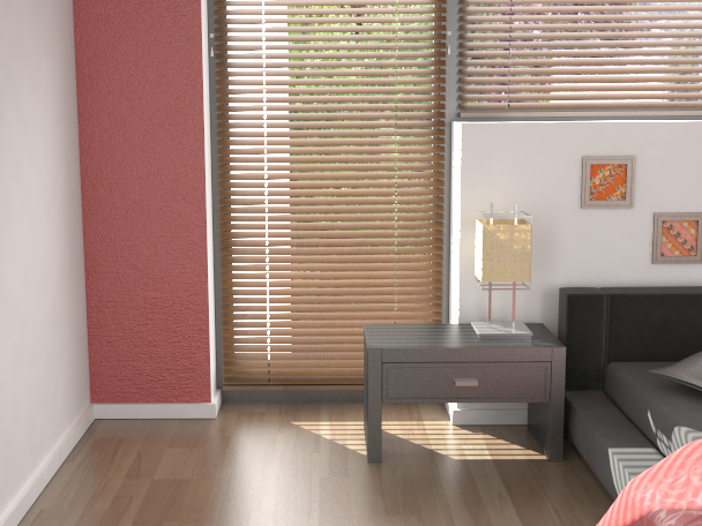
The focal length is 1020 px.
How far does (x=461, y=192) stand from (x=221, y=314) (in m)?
1.16

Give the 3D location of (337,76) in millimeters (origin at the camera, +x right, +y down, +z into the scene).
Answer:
(-56, -772, 4246)

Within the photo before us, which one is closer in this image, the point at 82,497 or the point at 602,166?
the point at 82,497

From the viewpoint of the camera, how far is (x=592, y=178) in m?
3.99

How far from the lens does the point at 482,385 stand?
3.66 m

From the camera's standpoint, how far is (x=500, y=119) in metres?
4.26

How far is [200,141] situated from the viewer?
13.2 ft

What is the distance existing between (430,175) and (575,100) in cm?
68

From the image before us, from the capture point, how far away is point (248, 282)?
14.2 ft

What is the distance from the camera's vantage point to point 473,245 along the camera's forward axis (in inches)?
158

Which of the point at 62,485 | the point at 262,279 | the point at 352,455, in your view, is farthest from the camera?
the point at 262,279

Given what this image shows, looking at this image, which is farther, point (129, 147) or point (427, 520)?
point (129, 147)

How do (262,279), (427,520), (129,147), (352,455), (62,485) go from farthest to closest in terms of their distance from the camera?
(262,279)
(129,147)
(352,455)
(62,485)
(427,520)

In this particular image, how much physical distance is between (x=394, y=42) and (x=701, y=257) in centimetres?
149

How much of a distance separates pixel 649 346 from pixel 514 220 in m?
0.71

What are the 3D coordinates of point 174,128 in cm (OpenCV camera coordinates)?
(-70, -53, 403)

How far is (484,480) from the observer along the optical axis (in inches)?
139

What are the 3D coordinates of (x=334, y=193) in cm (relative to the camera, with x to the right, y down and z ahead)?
(-7, -29, 426)

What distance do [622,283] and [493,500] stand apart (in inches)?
45.8

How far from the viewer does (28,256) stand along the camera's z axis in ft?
10.9

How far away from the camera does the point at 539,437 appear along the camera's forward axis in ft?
12.7

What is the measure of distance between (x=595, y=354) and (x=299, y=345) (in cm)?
123
